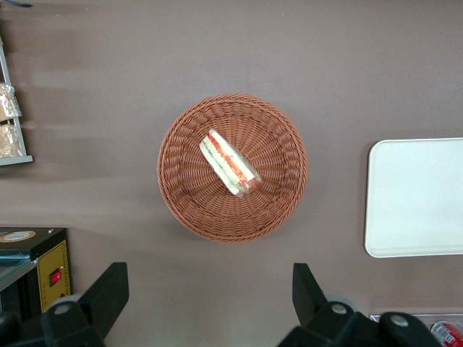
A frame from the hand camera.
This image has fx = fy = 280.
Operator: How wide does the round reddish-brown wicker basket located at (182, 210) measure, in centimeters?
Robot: roughly 29.2 cm
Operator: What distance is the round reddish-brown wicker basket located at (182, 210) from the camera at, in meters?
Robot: roughly 0.570 m
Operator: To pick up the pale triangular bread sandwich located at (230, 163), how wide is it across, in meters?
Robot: roughly 0.055 m
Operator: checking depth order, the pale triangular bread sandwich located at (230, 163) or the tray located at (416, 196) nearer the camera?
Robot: the pale triangular bread sandwich
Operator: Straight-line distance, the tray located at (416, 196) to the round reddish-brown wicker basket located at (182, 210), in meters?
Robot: roughly 0.512 m
